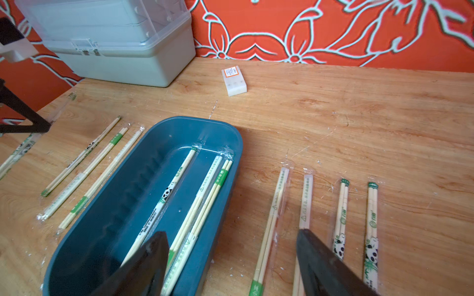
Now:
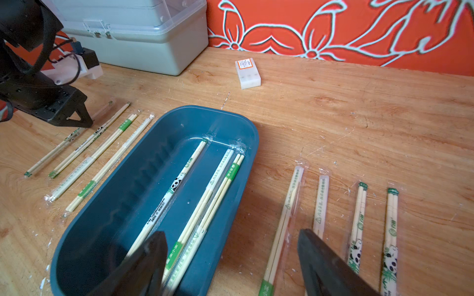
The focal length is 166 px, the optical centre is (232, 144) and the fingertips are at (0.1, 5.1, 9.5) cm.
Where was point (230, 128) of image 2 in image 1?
[217, 136]
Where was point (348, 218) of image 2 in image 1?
[331, 214]
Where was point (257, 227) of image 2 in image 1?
[246, 230]
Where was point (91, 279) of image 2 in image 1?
[85, 294]
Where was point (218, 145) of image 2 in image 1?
[207, 152]
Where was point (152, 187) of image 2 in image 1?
[144, 198]
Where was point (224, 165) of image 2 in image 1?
[213, 172]
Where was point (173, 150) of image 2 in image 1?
[164, 160]
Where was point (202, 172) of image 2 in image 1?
[192, 180]
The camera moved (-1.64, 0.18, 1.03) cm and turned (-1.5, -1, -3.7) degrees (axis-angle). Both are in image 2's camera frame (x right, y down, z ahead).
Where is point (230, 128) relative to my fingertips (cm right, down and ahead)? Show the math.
Same point in image 1: (217, 136)
Lens distortion: small
Without the rotation = (217, 136) rotated by (1.5, 1, 3.7) degrees = (221, 131)
Parallax in x = 221 − 230 = -9 px, too small to triangulate
Depth ≈ 27.2 cm
Right of the camera ≈ -0.3 cm
Down from the camera ≈ -2.4 cm
From the fingertips = (right, down, depth) − fingertips = (-0.3, -2.4, 27.2) − (0.1, 5.1, 9.5) = (-0.4, -7.5, 17.7) cm
Between the fingers? no
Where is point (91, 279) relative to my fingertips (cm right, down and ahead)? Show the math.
Same point in image 1: (85, 294)
Lens distortion: small
Without the rotation = (85, 294) rotated by (1.5, 1, 3.7) degrees = (84, 275)
Parallax in x = 84 − 91 = -7 px, too small to triangulate
Depth ≈ 18.7 cm
Right of the camera ≈ -15.9 cm
Down from the camera ≈ 14.3 cm
From the fingertips = (right, down, depth) − fingertips = (-15.9, 14.3, 18.7) − (0.1, 5.1, 9.5) = (-16.0, 9.2, 9.2) cm
Between the fingers? no
